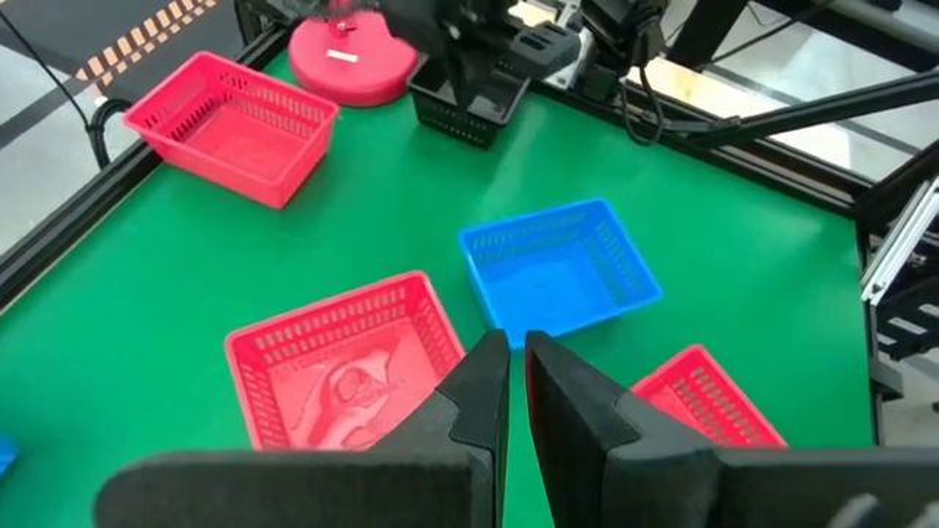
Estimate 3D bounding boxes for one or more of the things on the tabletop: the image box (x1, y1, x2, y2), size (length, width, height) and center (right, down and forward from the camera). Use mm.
- pink plastic basket: [125, 53, 339, 208], [157, 116, 53], [-216, -122, 457] mm

